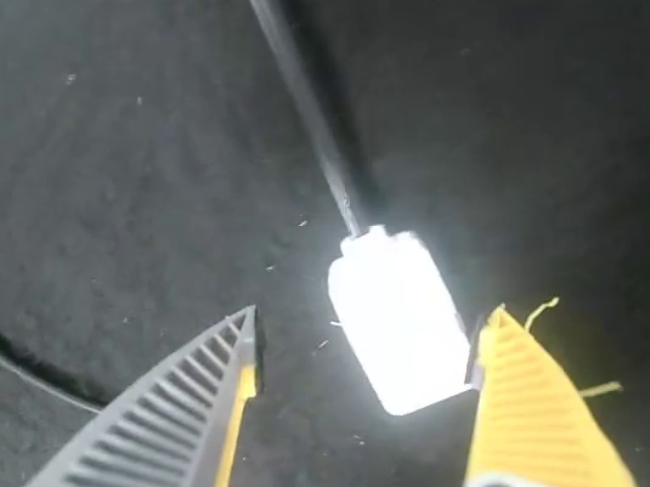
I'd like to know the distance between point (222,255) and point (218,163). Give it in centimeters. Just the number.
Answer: 2.9
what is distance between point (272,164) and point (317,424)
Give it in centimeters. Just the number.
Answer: 9.3
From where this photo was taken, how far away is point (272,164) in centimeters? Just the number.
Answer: 16.1
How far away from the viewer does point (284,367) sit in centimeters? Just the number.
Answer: 18.5
